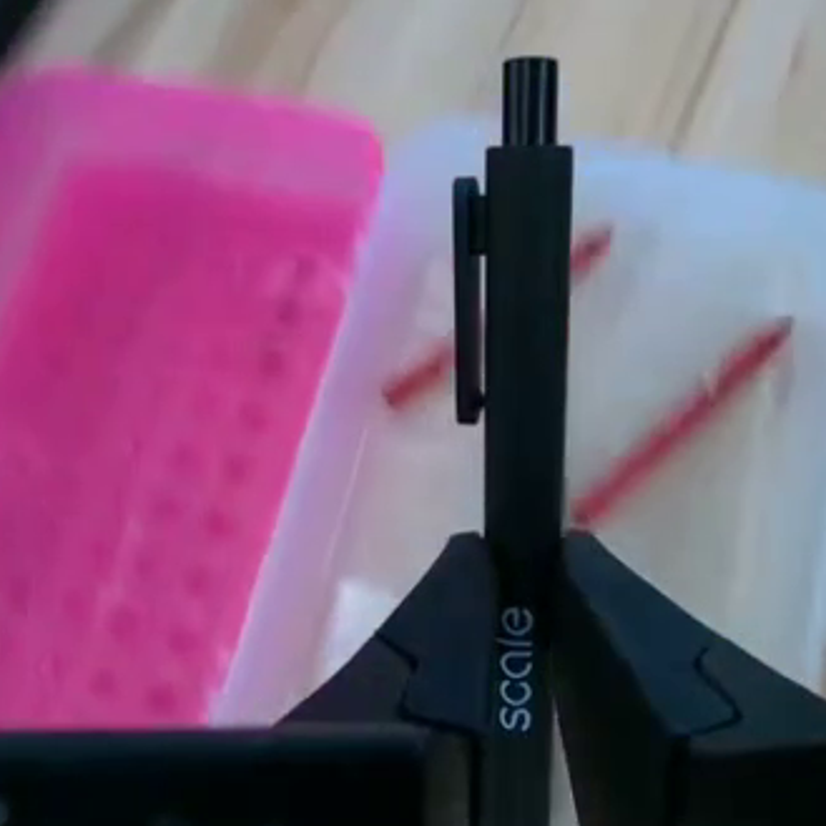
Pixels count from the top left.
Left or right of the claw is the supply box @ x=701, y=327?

right

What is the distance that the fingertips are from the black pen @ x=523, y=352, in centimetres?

3.2

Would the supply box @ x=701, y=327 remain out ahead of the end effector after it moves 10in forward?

no

